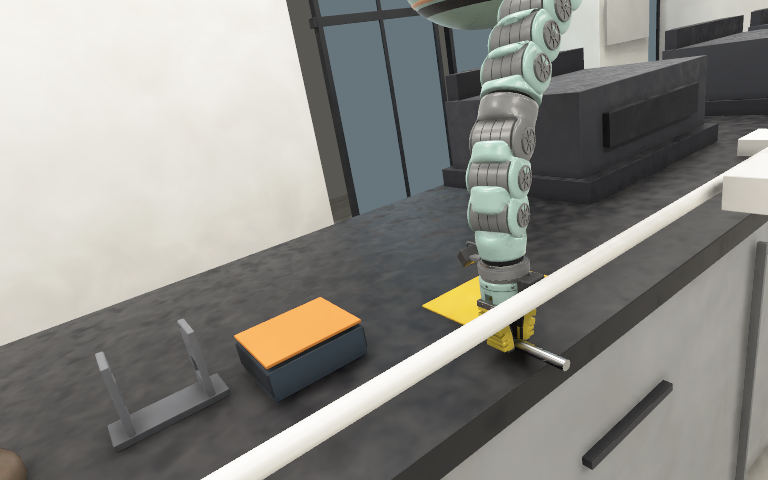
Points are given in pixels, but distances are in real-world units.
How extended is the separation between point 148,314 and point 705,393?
1.284 metres

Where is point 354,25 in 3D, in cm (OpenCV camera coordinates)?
(-16.7, -121.4, 274.0)

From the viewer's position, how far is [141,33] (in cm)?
218.6

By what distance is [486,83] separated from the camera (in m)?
0.628

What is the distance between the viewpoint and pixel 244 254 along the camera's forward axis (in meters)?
2.652

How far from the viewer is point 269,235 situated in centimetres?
271.8

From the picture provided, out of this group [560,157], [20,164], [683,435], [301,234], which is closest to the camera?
[683,435]

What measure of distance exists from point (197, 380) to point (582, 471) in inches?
26.42

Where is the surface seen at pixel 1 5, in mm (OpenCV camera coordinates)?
(-1496, -917, 1894)

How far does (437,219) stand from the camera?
1.342m

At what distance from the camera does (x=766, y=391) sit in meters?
1.427

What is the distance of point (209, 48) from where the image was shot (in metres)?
2.364

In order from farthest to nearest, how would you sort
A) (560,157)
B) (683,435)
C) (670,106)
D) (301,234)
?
(301,234)
(670,106)
(560,157)
(683,435)

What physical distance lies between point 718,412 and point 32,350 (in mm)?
1582

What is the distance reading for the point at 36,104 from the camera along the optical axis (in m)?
2.011

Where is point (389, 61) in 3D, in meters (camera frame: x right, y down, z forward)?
(0.033, -1.071, 2.903)

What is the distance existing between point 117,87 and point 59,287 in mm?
934

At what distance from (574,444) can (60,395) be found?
0.860 metres

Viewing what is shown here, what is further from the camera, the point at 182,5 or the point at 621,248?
the point at 182,5

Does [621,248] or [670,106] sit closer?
[621,248]

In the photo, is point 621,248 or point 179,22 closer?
point 621,248

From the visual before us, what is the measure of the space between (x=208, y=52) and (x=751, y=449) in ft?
8.700

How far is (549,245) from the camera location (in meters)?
1.042
